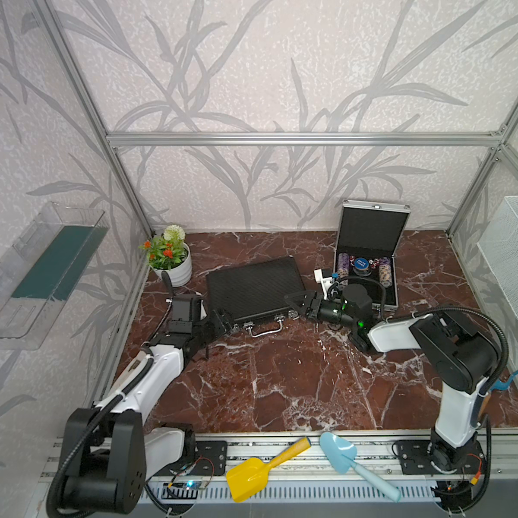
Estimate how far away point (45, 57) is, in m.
0.745
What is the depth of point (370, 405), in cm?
83.0
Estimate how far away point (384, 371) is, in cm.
88.8
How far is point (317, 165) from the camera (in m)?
1.059
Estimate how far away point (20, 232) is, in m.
0.681
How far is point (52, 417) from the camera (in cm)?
76.1
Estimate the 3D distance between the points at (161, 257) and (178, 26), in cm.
59.4
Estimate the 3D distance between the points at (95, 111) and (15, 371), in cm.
68.3
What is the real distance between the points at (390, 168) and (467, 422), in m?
0.773
